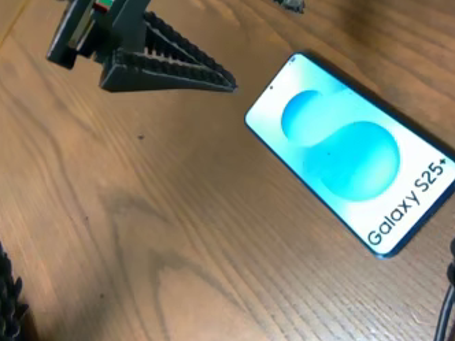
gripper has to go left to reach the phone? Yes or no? no
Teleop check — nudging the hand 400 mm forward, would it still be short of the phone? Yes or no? no
